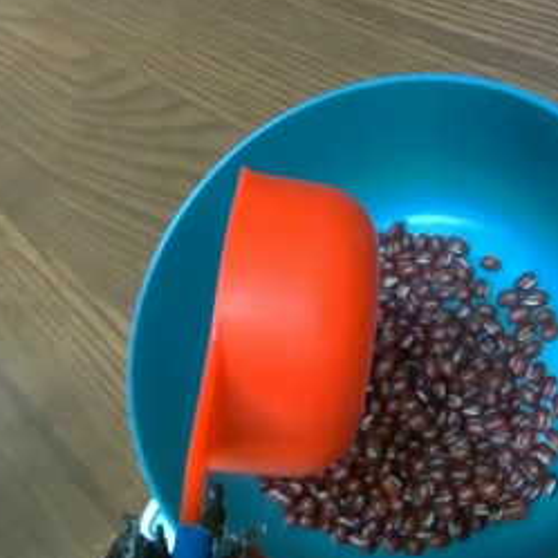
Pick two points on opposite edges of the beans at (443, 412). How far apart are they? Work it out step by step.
Physical size ~ 9.8 cm
Edges: (380, 547), (501, 292)
Apparent size = sqrt((501 - 380)**2 + (547 - 292)**2) = 282 px
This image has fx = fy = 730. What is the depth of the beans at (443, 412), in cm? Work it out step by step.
Depth = focal length * physical size / apparent size = 730 * 9.8 / 282 = 25.4 cm
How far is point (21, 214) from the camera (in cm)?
47.0
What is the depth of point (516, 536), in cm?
22.7
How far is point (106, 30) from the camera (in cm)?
47.8
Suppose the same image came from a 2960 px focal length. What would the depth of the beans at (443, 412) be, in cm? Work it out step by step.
Depth = focal length * physical size / apparent size = 2960 * 9.8 / 282 = 102.9 cm
